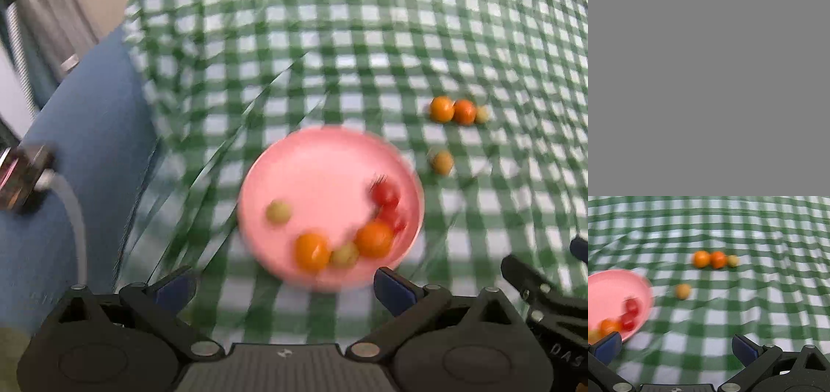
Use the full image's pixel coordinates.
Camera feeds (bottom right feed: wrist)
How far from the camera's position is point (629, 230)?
0.504m

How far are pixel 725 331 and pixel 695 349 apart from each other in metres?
0.057

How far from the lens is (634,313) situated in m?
0.288

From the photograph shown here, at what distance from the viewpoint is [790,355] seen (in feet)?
0.284

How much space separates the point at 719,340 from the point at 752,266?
20.7cm

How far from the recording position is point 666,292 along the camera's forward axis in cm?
34.9

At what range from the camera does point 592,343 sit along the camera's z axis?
0.781 ft

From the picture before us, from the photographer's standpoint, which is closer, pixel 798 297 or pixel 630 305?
pixel 630 305

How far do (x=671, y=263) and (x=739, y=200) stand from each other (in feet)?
1.039

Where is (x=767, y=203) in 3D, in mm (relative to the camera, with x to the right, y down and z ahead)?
(198, -287, 526)

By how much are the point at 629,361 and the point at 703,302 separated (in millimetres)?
165

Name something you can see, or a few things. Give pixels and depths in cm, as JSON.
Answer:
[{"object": "green-and-white checked cloth", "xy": [753, 225], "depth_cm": 51.6}, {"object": "yellowish fruit", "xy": [683, 291], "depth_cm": 33.1}]

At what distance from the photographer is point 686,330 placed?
287mm

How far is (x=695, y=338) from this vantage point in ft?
0.908

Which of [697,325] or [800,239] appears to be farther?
[800,239]

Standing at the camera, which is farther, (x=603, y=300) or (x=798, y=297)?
(x=798, y=297)

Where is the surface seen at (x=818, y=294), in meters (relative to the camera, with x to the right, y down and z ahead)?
(0.243, 0.001, 0.356)

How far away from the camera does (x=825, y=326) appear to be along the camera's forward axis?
291 millimetres
